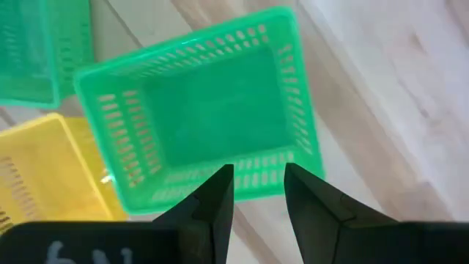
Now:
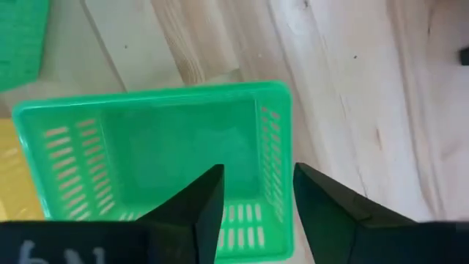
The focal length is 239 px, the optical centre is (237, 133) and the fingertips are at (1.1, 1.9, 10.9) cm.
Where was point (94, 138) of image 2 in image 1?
[138, 107]
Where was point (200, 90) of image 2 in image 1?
[207, 31]
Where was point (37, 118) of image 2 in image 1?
[90, 82]
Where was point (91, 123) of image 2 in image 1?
[133, 94]
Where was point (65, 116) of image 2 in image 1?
[112, 86]
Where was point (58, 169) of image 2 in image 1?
[114, 129]
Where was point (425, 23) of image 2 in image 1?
out of view
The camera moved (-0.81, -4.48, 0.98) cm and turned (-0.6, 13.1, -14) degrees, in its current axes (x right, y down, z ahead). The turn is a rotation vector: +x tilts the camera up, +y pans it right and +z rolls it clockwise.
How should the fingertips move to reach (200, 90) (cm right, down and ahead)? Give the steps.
In image 1: (207, 31)
Lens distortion: small
Without the rotation = (207, 31) rotated by (0.6, -13.1, 14) degrees = (177, 12)
Parallax in y = 12 - 90 = -78 px
Pixels from centre = 12 - 133 = -121 px
Depth = (focal length * move down - pixels from centre * move ahead) / parallax = (239 * (-4.48) - (-121) * 0.98) / (-78) = (-1070.72 - (-118.58)) / (-78) = -952.14 / (-78) = 12.2 cm
Right of the camera = (x - centre x) * depth / focal length = (200 - 237) * 12.2 / 239 = -1.9 cm
Down from the camera = (y - centre y) * depth / focal length = (90 - 133) * 12.2 / 239 = -2.2 cm
Offset = (right, down, depth) - fingertips = (-1.9, -2.2, 12.2) - (1.1, 1.9, 10.9) = (-3.0, -4.1, 1.3) cm
If I closed now, would that point be between the fingertips? no
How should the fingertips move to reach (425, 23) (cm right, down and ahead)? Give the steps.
In image 1: out of view, so can't triangulate
Depth ~ 16.8 cm
Right of the camera ~ 13.4 cm
Down from the camera ~ -7.8 cm
Offset = (right, down, depth) - fingertips = (13.4, -7.8, 16.8) - (1.1, 1.9, 10.9) = (12.3, -9.7, 5.9) cm
If I closed now, would that point be between the fingertips? no
